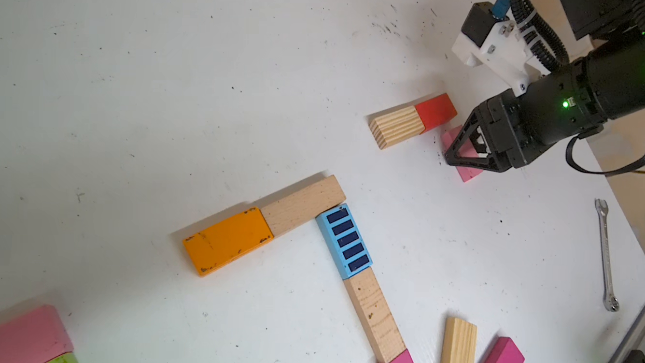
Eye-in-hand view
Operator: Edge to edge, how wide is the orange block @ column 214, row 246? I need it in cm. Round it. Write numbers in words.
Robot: Three centimetres
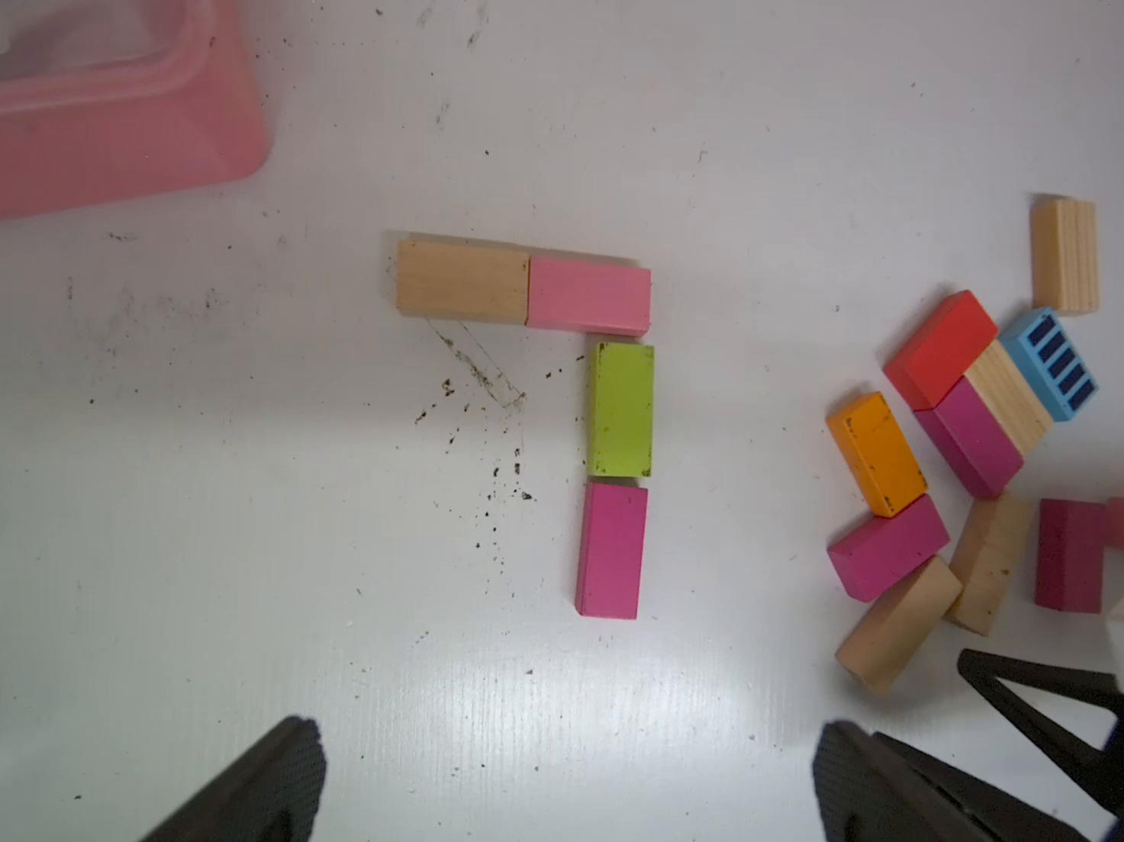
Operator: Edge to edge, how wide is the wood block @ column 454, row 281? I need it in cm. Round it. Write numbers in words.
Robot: Three centimetres
